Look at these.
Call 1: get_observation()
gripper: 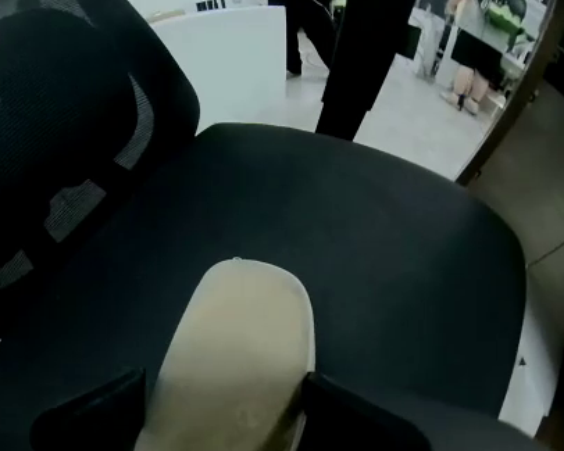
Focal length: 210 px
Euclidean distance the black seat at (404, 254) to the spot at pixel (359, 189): 69 mm
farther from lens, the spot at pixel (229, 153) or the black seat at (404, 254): The spot at pixel (229, 153)
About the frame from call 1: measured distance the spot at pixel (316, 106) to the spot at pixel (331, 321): 1555 mm
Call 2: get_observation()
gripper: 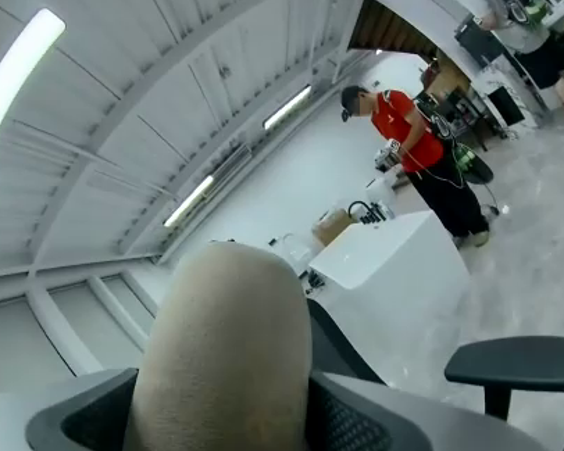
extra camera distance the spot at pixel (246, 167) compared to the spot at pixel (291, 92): 703 mm
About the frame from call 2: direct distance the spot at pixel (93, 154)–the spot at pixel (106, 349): 2249 mm
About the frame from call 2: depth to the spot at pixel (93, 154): 1347 mm
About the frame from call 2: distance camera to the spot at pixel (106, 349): 1647 mm
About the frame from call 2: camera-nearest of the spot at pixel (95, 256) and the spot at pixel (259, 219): The spot at pixel (95, 256)
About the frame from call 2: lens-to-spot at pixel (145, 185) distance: 2499 mm
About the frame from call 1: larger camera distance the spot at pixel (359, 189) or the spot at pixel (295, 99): The spot at pixel (295, 99)
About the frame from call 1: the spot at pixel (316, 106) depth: 1402 mm
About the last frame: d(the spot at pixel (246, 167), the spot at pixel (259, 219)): 1114 mm
